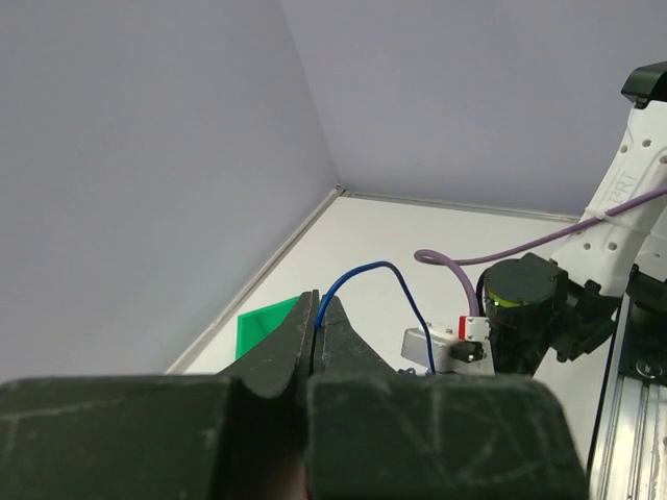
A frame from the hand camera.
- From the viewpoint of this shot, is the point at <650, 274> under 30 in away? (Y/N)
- Y
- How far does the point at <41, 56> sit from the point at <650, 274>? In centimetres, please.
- around 88.1 cm
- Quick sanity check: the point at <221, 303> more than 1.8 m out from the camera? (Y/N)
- N
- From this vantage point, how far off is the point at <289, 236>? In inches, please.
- around 42.4 in
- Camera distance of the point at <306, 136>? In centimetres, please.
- around 106.9 cm
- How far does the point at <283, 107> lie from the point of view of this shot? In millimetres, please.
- around 978 mm
